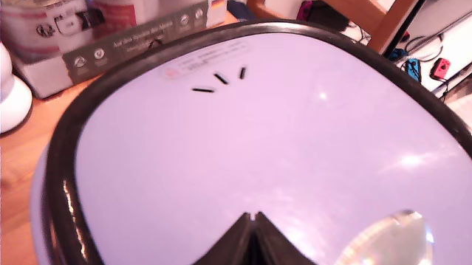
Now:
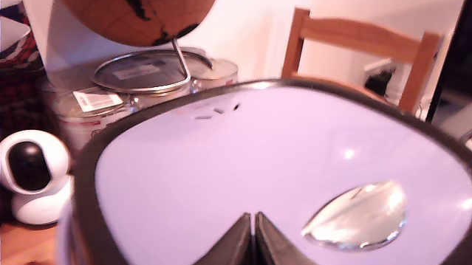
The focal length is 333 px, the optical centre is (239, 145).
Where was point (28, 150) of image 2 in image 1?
out of view
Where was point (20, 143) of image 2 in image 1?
out of view
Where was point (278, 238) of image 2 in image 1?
on the gripper
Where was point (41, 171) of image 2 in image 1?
out of view
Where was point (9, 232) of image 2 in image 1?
out of view
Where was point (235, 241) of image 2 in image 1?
on the gripper
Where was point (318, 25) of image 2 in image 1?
out of view
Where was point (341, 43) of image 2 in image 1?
out of view
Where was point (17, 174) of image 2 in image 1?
out of view
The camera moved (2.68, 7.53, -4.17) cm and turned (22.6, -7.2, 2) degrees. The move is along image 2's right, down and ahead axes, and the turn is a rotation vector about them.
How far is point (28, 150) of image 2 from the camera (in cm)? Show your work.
In image 1: out of view, so can't triangulate
Depth by eye ≈ 41.4 cm
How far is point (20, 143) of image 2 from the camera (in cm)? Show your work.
In image 1: out of view, so can't triangulate
Depth by eye ≈ 41.2 cm
